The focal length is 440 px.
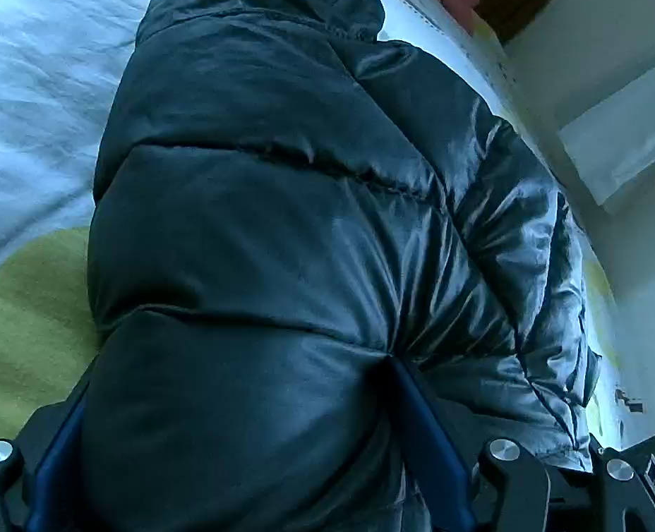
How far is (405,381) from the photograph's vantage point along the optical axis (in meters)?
0.103

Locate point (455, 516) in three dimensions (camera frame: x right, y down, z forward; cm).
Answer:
(2.5, 4.5, 6.8)

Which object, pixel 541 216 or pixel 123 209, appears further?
pixel 541 216

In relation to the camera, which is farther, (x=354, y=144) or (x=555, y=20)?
(x=555, y=20)

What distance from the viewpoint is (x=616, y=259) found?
3.008 feet

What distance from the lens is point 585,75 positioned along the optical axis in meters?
1.248

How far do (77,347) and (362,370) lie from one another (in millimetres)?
72

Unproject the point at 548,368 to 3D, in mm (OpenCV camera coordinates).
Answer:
(81, 36, 141)

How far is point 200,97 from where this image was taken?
0.098 meters

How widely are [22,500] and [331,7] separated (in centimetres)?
15.8

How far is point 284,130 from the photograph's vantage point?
100mm

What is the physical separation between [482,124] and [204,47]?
0.102m

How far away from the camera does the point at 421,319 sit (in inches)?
4.95

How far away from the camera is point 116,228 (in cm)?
8.9

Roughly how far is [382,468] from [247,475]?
0.039 meters

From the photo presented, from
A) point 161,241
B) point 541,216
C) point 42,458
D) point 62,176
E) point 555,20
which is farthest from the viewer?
point 555,20

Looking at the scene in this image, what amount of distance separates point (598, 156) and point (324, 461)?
3.057 ft

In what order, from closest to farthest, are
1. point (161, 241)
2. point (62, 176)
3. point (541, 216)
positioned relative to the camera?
point (161, 241) → point (62, 176) → point (541, 216)

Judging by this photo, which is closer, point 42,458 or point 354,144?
point 42,458

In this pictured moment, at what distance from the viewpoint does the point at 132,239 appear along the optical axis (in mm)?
87

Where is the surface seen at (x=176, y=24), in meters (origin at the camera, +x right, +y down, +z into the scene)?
(-0.043, -0.075, 0.114)

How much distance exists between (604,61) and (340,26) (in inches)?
62.53

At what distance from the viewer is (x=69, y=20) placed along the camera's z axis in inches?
5.18
